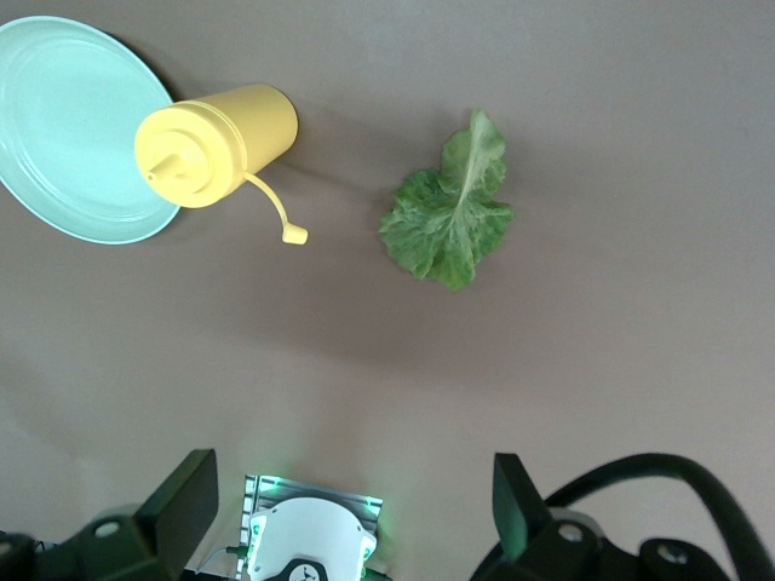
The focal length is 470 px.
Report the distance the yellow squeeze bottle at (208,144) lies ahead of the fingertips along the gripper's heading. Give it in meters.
Approximately 0.132 m.
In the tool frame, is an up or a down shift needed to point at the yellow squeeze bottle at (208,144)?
Move up.
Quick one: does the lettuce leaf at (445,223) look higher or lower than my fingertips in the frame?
In the frame, the lettuce leaf at (445,223) appears higher than the fingertips.
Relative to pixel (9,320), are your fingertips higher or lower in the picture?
In the picture, the fingertips appear lower than pixel (9,320).
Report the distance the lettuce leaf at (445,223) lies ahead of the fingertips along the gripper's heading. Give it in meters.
Approximately 0.294 m.
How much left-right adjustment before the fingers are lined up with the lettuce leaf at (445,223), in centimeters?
Maybe 6.5 cm to the right.
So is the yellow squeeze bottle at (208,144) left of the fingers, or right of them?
That's left.
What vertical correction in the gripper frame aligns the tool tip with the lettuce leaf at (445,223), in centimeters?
Go 9.2 cm up.
